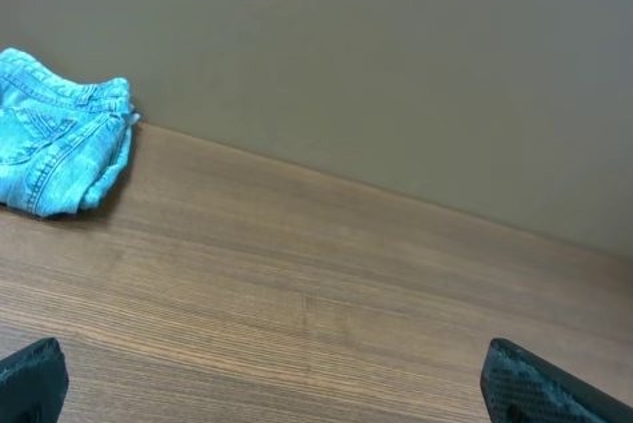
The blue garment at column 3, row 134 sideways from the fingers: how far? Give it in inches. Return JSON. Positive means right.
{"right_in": -10.6}
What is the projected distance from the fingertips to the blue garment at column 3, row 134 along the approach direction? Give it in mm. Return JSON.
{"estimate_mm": 339}
